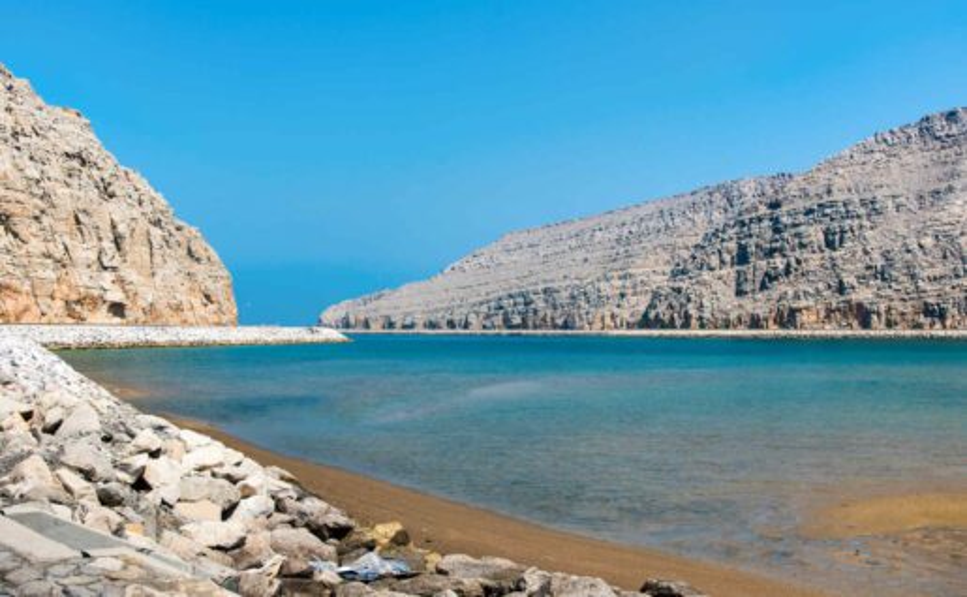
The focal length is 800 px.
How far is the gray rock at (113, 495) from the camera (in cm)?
828.1
